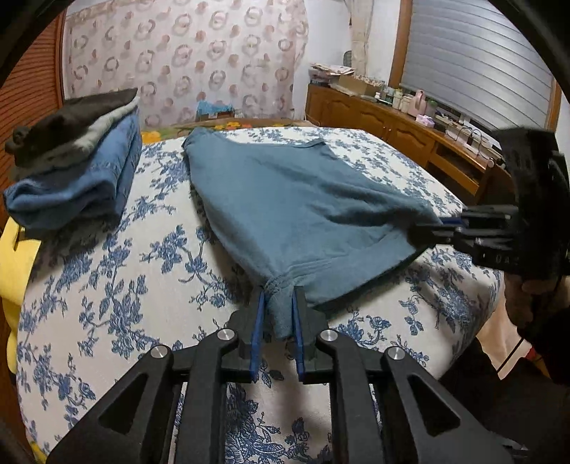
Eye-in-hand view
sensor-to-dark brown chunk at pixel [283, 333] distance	Not in view.
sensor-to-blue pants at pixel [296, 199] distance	8.2 inches.
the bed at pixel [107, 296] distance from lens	5.2 inches.
